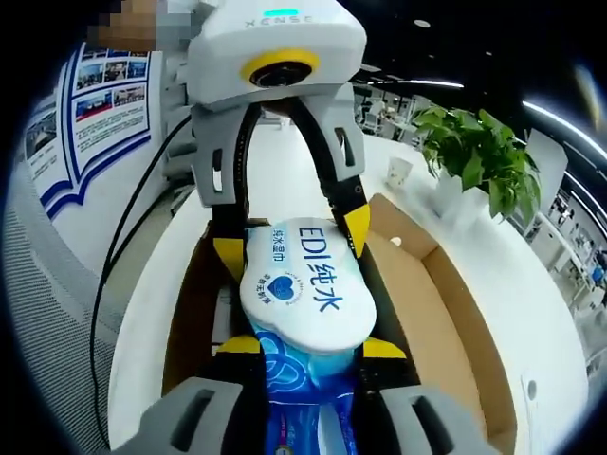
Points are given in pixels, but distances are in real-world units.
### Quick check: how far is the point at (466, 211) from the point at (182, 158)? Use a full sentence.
The segment joining the point at (466, 211) and the point at (182, 158) has a length of 209.5 centimeters.

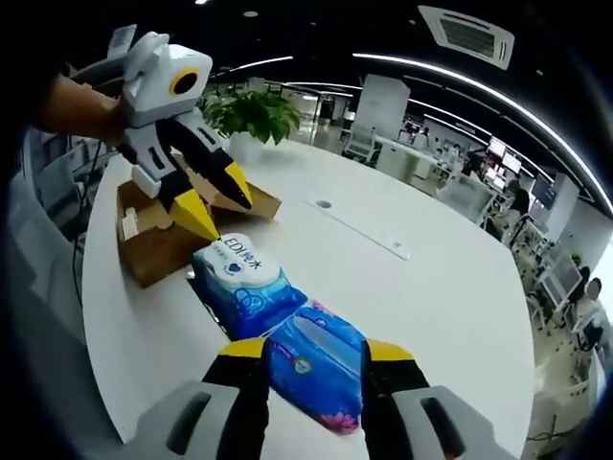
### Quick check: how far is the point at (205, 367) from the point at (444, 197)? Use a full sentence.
The segment joining the point at (205, 367) and the point at (444, 197) has a length of 195.8 centimeters.

